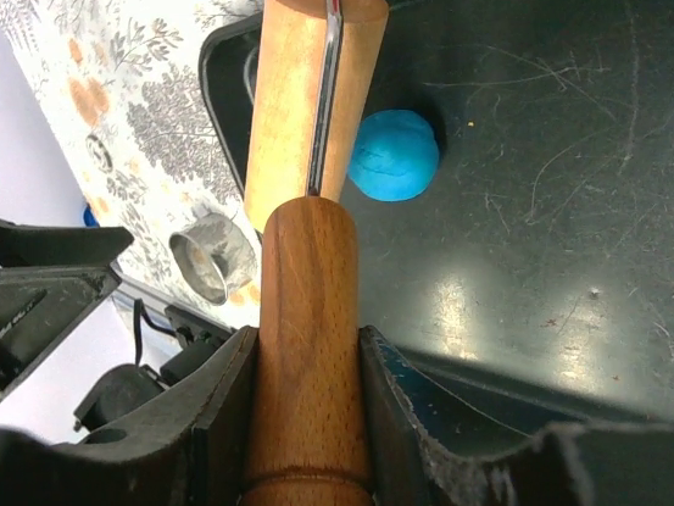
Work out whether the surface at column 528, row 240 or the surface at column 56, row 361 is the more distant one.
the surface at column 56, row 361

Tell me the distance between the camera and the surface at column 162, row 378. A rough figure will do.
roughly 51 centimeters

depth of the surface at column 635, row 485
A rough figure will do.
roughly 3 centimeters

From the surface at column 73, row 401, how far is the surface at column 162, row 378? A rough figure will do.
roughly 35 centimeters

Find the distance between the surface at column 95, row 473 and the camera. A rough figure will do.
roughly 4 centimeters

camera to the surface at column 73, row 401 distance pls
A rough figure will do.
roughly 77 centimeters

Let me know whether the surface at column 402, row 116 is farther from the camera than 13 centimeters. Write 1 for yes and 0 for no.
1

